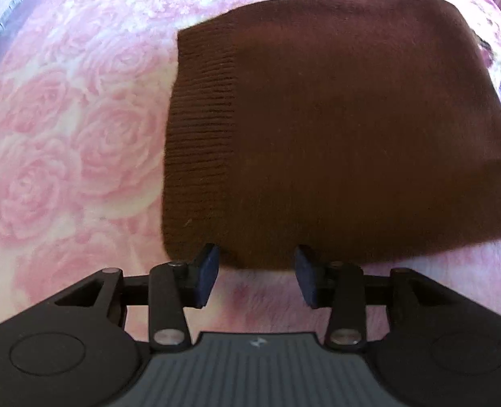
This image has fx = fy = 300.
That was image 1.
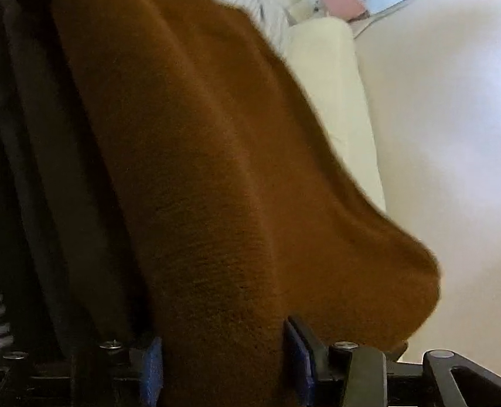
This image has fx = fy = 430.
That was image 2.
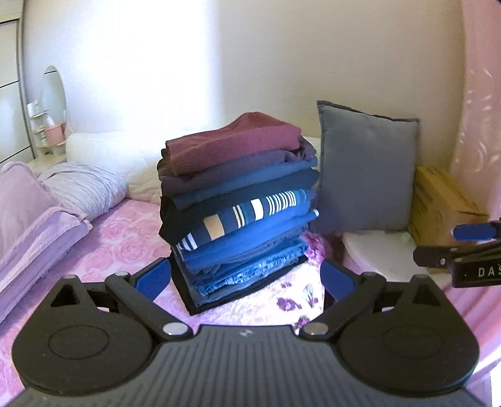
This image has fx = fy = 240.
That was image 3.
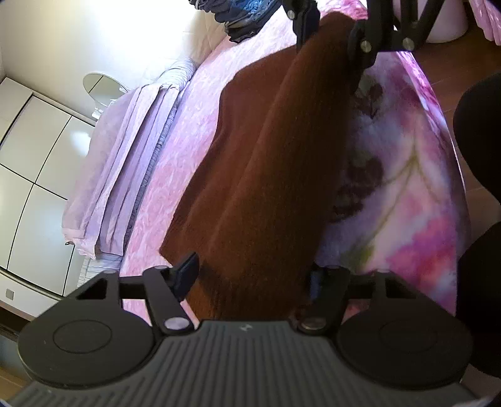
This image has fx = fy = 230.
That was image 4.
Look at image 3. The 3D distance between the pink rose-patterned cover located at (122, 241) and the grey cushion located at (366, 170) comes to 91.1 cm.
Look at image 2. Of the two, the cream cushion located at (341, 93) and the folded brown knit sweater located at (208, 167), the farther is the cream cushion.
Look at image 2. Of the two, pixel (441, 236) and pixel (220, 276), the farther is pixel (441, 236).
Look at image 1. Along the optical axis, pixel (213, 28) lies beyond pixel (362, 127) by 4.0 cm.
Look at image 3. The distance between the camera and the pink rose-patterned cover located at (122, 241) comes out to 81.4 cm.
